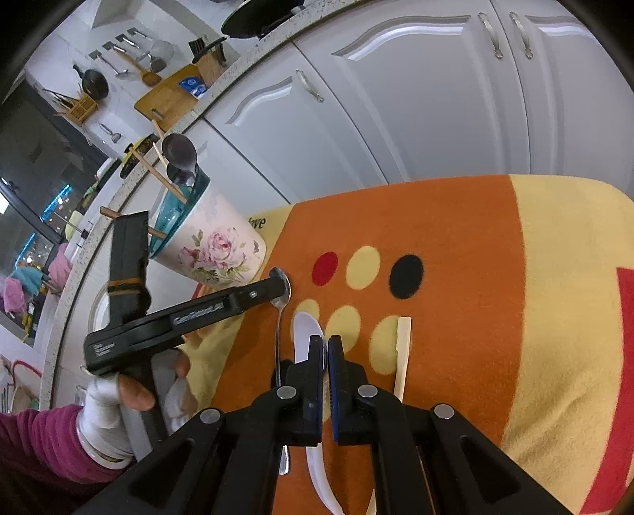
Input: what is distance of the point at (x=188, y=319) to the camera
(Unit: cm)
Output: 13.4
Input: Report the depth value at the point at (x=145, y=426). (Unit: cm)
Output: 12.4
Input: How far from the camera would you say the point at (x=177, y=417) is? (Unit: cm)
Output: 14.2
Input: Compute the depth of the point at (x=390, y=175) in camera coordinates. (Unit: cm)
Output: 66.7
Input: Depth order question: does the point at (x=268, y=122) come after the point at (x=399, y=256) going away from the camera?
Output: Yes
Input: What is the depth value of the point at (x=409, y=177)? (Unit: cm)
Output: 64.3
